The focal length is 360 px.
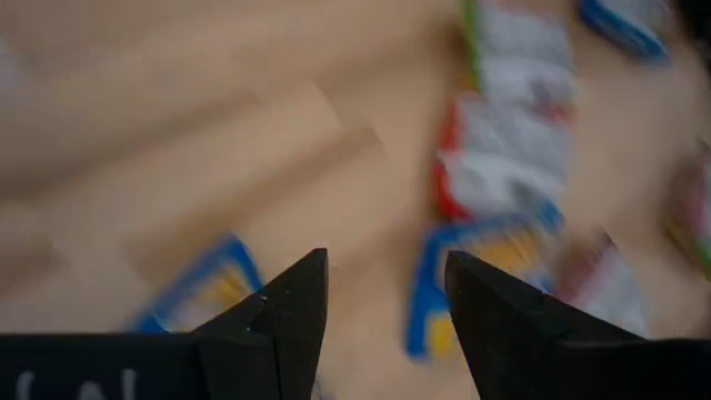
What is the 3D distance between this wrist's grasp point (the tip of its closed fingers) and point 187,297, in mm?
162

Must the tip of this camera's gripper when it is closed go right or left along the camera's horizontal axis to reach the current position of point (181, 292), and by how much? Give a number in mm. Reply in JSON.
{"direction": "left", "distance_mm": 120}

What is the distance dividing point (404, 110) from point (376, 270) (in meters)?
0.137

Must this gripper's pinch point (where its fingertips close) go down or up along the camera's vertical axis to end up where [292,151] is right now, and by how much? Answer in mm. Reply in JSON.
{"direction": "up", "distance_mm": 57}

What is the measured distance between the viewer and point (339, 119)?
283mm

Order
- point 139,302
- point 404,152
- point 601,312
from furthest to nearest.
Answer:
point 601,312 > point 404,152 > point 139,302

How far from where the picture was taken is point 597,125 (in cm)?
39.9

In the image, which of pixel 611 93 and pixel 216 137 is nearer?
pixel 216 137

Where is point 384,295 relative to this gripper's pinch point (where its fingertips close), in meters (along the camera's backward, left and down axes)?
(-0.181, -0.011, 0.055)

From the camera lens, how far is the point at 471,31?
32.8cm

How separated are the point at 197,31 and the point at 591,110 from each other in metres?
0.401

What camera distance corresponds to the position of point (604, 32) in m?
0.410

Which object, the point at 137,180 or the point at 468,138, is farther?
the point at 468,138

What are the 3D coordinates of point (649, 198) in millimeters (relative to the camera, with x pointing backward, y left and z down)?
(-429, -351, -6)

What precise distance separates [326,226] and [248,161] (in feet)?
0.242

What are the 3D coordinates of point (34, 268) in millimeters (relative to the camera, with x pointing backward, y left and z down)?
(-206, 187, 38)

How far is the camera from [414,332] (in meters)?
0.290

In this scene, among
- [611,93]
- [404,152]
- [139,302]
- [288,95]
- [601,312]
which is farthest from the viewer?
[611,93]

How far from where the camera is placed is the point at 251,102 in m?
0.258

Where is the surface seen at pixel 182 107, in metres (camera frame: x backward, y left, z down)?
(-0.240, 0.118, -0.065)

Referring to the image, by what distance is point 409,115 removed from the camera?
0.308 meters

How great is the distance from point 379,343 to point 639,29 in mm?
454

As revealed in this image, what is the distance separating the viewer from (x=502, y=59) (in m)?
0.345

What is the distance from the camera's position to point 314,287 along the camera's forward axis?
3.28 inches

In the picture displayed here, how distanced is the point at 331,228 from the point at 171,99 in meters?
0.142

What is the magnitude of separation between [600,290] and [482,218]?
0.529ft

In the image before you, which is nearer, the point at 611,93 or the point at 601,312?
the point at 601,312
